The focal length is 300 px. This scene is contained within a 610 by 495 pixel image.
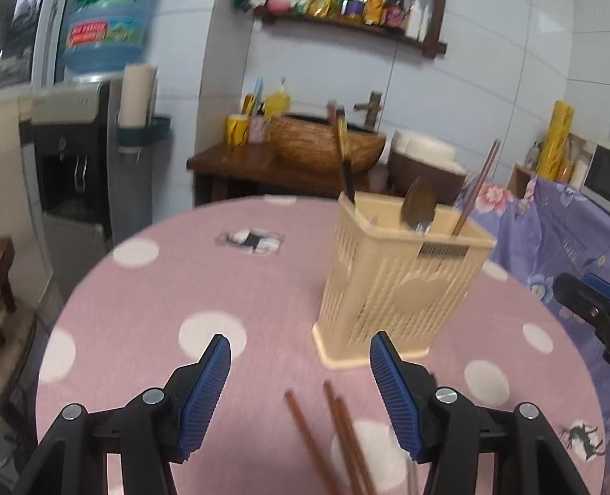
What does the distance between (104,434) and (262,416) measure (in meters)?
0.187

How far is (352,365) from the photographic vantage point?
280 mm

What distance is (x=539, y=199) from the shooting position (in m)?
0.907

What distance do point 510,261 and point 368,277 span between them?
2.574 ft

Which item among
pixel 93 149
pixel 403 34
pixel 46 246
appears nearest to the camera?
pixel 93 149

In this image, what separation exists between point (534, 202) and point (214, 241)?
3.856 ft

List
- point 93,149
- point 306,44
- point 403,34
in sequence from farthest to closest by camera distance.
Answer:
point 306,44 > point 403,34 > point 93,149

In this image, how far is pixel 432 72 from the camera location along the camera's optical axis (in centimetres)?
99.3

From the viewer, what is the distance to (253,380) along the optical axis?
248mm

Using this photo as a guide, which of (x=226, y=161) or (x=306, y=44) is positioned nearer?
(x=226, y=161)

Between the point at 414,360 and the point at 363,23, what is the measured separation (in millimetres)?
1121

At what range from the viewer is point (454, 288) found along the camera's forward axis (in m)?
0.252

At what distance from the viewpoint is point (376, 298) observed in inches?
9.22

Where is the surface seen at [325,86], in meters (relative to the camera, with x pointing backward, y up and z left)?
(-1.084, 0.657, -0.085)

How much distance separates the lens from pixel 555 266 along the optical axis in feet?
2.478

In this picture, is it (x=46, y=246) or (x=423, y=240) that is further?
(x=46, y=246)

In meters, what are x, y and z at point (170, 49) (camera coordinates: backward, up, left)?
(-0.700, 0.619, 0.408)

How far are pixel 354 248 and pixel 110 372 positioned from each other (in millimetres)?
244

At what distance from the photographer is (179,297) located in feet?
1.060

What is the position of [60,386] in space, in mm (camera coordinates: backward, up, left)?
(-179, -124, 223)

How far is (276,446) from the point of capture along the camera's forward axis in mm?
195

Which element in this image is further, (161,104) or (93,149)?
(161,104)

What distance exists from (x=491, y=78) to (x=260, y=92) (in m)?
1.006
